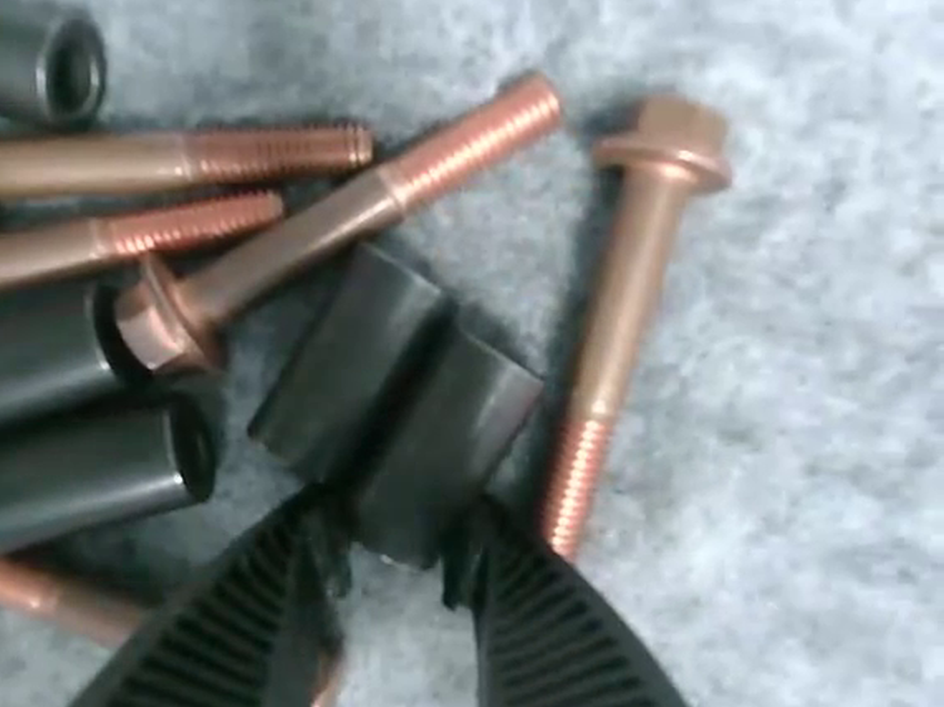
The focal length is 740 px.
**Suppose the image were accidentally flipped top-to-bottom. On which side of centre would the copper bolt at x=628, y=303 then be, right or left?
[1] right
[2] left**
1

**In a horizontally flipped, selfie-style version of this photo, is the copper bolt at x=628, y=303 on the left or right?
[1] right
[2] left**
2

